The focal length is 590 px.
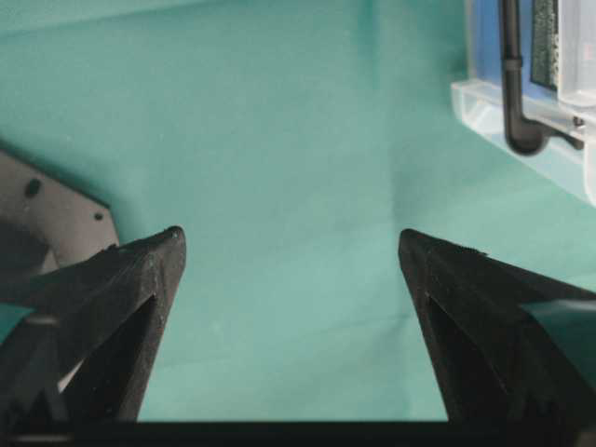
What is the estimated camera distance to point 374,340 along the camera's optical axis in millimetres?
464

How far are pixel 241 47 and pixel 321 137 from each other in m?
0.077

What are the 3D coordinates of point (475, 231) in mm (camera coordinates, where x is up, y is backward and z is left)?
(-9, -440, -139)

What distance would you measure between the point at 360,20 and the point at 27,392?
324mm

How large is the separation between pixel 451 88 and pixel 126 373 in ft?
1.052

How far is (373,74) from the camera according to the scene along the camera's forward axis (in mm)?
380

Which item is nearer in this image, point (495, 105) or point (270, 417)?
point (495, 105)

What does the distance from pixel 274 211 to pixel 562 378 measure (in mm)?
323

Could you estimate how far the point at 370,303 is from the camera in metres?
0.449

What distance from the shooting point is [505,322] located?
0.327 ft

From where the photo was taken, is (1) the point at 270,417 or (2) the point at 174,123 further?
(1) the point at 270,417

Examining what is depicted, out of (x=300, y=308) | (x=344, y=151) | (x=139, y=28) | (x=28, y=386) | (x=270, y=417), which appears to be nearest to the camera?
(x=28, y=386)

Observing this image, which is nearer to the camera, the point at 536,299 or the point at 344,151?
the point at 536,299

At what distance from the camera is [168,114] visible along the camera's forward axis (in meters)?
0.368

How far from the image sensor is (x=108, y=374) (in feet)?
0.426

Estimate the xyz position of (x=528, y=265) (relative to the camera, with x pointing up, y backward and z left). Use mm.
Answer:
(-36, -460, -187)

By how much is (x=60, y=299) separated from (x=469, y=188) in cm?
36.3

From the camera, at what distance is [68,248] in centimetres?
37.2

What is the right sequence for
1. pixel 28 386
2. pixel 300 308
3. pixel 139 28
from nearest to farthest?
pixel 28 386, pixel 139 28, pixel 300 308

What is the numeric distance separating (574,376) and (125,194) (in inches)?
13.07

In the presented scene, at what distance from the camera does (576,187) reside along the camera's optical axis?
274 millimetres

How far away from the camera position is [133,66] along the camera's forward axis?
35.3cm

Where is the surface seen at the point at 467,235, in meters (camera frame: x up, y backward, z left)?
(-0.012, -0.440, -0.132)
